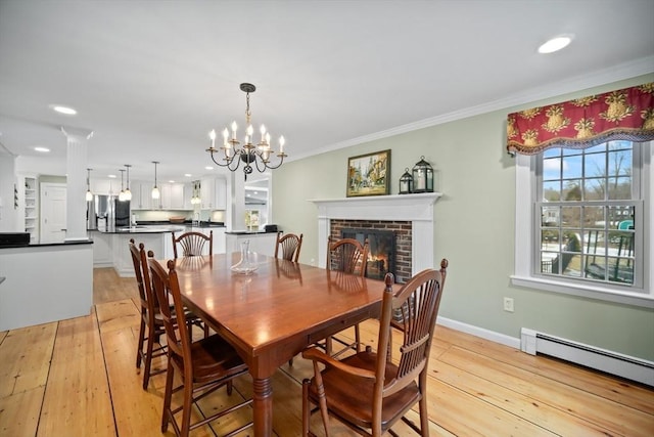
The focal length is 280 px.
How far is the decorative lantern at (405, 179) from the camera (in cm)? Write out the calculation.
Edge pixels: (406, 167), (406, 194)
Real size ≈ 31.2 cm
Size in the image = 194 - 167 = 27 px
Depth = focal length * real size / size in the image = 280 * 31.2 / 27 = 323.6 cm
